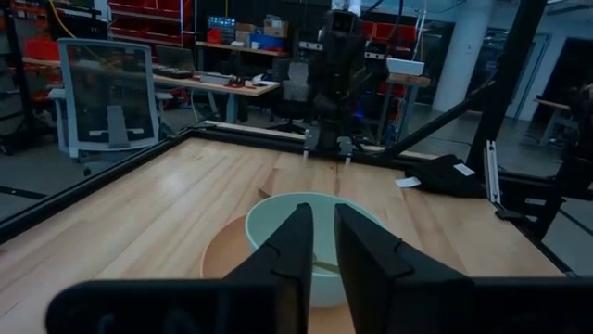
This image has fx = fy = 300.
How far do the fingertips need to slide left or right to match up with the bowl at (272, 210)?

1.6 inches left.

Determine the left-right offset of the plate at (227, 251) from the fingertips.

3.8 inches left.

Determine the vertical component, in the gripper camera image, of the plate's offset from the gripper's pointing line.

6.4 inches down.

Teleop check — nudging the hand 20 inches forward, would it still be short of the bowl at (272, 210)? (yes/no)

No.

